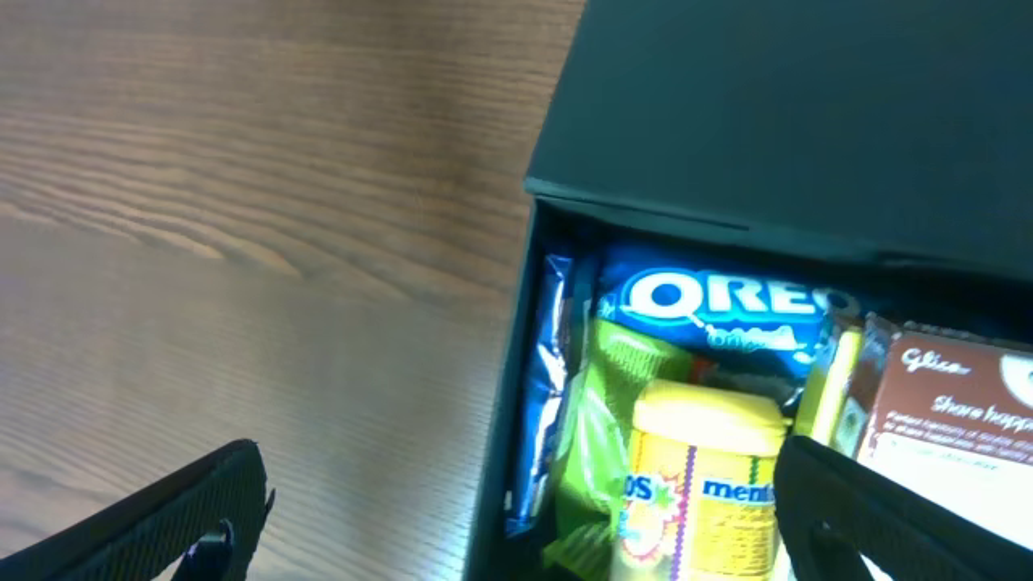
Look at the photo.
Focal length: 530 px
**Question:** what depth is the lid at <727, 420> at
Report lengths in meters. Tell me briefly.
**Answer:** The depth of the lid at <727, 420> is 0.185 m.

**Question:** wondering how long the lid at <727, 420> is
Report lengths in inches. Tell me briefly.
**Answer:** Judging from the image, the lid at <727, 420> is about 2.1 in long.

